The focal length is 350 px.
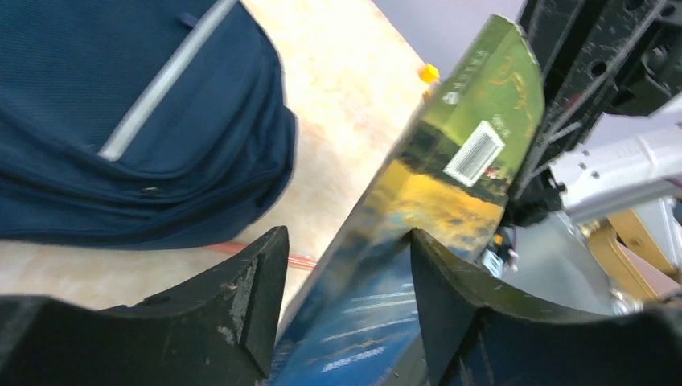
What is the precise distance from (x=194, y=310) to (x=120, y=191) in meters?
0.235

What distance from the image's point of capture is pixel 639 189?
0.729m

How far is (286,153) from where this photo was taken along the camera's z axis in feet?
1.178

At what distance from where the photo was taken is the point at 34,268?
256 mm

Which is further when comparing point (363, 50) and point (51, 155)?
point (363, 50)

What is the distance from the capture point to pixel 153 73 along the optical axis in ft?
0.891

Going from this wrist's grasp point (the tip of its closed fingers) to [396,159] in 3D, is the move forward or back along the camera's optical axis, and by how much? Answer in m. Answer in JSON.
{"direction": "back", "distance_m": 0.028}

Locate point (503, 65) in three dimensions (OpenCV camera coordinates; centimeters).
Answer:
(5.3, -4.3, 11.6)

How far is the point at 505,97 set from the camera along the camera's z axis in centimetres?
12.6

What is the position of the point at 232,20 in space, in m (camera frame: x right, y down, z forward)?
(-0.116, -0.174, 0.348)

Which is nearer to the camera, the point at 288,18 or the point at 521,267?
the point at 288,18

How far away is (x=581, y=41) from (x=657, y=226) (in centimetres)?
84.4

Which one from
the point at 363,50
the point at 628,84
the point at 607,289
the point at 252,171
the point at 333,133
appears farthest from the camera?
the point at 607,289

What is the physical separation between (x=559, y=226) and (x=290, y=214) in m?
0.687

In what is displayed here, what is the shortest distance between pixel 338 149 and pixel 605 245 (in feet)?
2.383

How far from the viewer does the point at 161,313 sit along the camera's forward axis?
0.196 ft

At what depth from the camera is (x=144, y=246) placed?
0.868 ft

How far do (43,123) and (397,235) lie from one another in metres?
0.231

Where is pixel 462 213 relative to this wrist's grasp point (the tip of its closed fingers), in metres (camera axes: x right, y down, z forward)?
(0.050, -0.010, 0.002)

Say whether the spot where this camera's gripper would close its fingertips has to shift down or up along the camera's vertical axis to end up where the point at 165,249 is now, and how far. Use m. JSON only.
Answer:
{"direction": "down", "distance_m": 0.027}

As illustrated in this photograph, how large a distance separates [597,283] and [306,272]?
75.8cm

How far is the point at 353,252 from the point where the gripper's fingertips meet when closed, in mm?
18

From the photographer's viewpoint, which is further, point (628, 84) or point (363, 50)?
point (363, 50)

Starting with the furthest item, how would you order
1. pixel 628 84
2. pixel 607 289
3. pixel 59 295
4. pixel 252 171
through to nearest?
pixel 607 289
pixel 252 171
pixel 59 295
pixel 628 84

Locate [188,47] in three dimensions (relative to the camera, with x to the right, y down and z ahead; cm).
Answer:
(-13.7, -12.7, 29.9)

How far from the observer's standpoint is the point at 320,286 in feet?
0.444

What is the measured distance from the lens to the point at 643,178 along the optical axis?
1.435 ft
